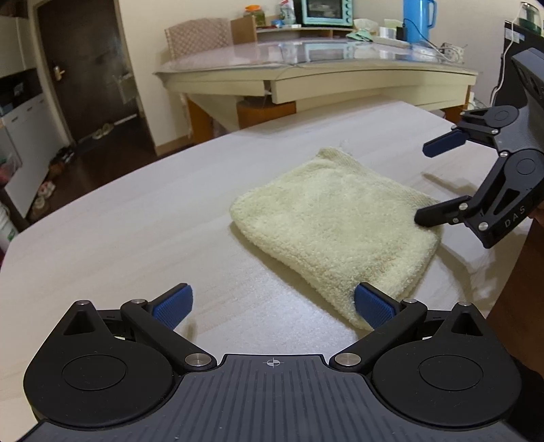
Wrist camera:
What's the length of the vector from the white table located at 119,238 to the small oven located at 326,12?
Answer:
199.7 cm
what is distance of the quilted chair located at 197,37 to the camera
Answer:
126.0 cm
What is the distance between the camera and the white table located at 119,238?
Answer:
23.1 cm
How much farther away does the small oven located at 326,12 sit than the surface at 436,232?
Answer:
116.6 cm
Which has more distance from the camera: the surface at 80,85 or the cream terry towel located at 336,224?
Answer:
The surface at 80,85
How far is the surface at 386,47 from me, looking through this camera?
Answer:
72.3 cm
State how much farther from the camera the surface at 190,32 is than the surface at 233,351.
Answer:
107.3 cm
